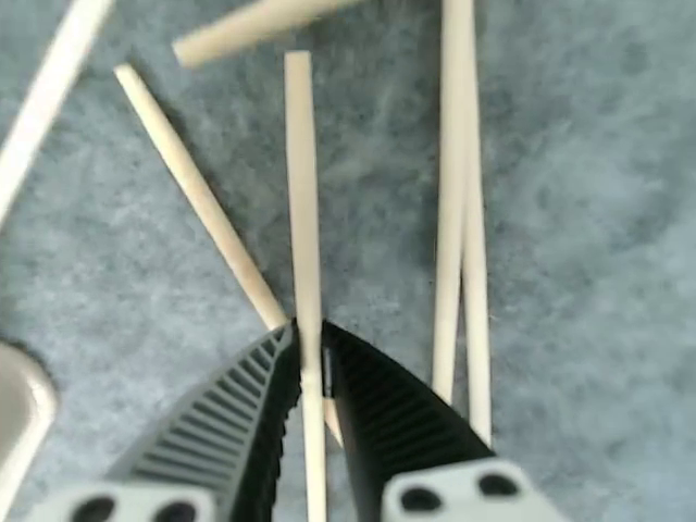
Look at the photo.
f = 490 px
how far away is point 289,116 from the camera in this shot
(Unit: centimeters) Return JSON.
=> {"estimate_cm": 11.3}
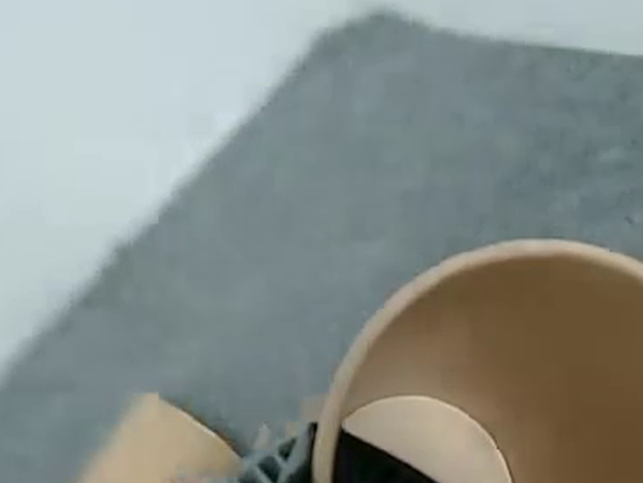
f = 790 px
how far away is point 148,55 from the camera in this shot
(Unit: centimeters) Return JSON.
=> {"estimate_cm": 61.6}
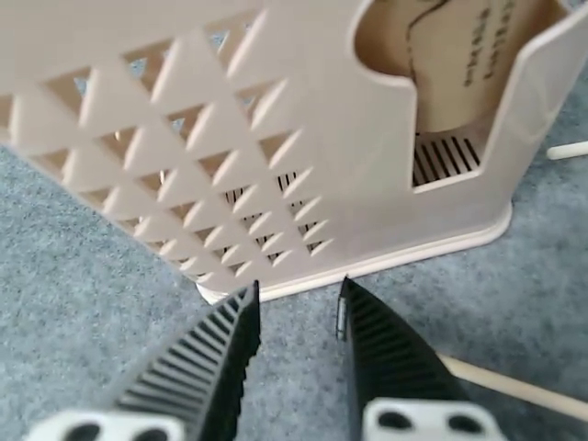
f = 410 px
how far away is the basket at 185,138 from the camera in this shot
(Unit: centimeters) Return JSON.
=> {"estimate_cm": 9.7}
